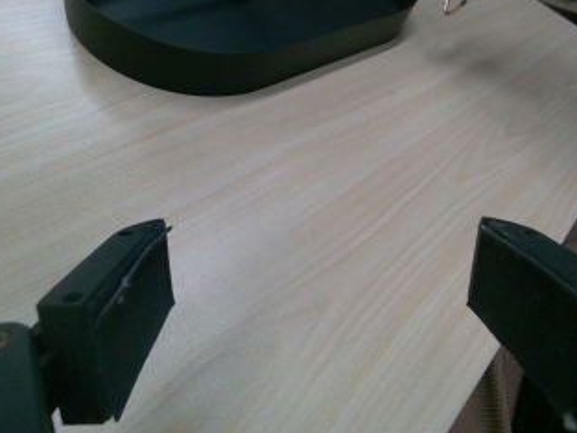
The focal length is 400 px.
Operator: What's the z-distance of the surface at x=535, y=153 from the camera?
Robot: 0.303 meters
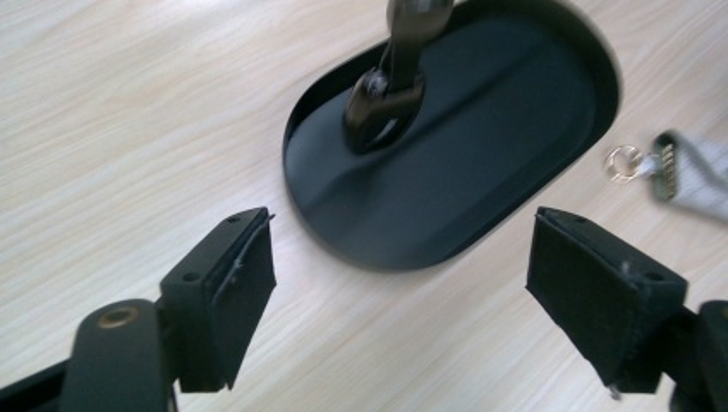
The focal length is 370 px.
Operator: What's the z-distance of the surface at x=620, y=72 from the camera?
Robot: 0.346 meters
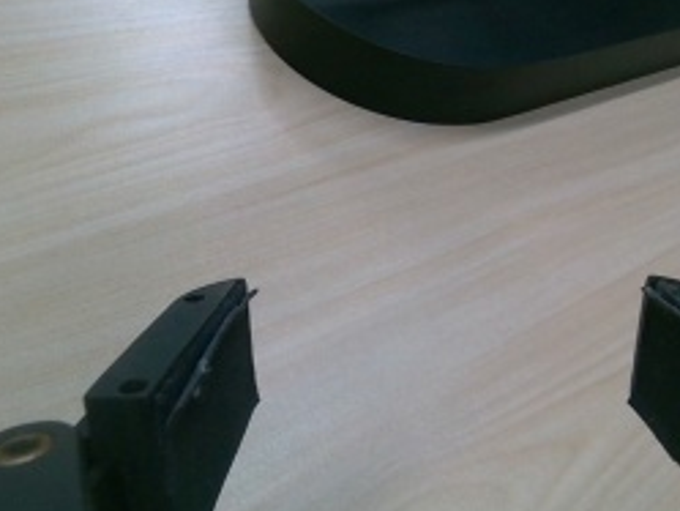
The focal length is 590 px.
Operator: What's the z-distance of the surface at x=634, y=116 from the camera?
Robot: 0.278 meters
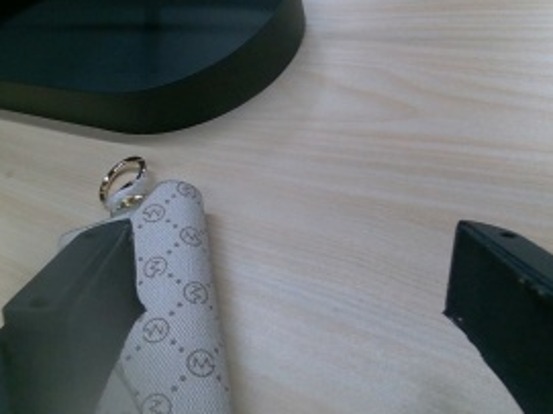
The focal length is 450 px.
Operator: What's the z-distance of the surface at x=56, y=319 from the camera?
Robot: 0.061 meters
